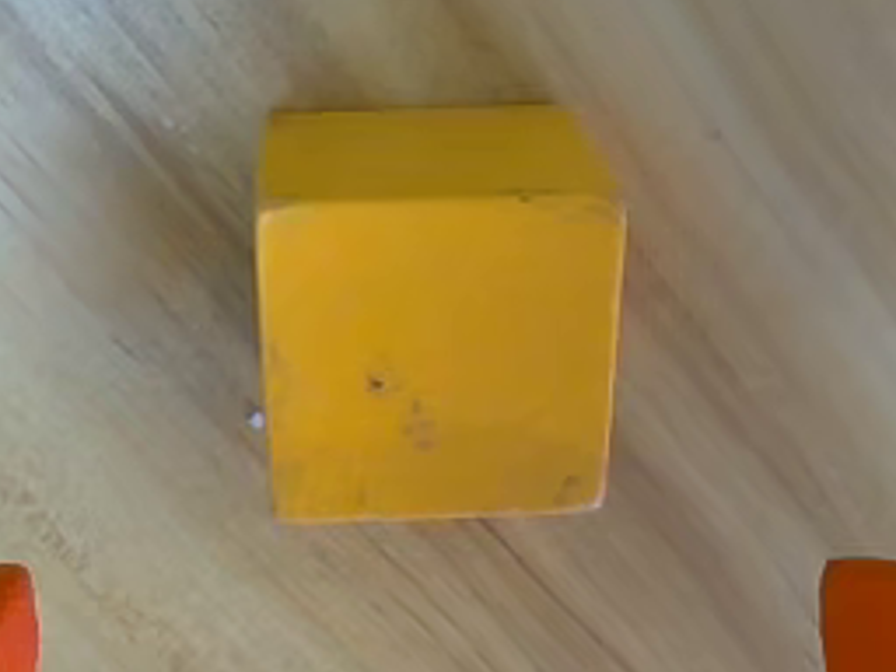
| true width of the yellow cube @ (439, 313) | 0.04 m. |
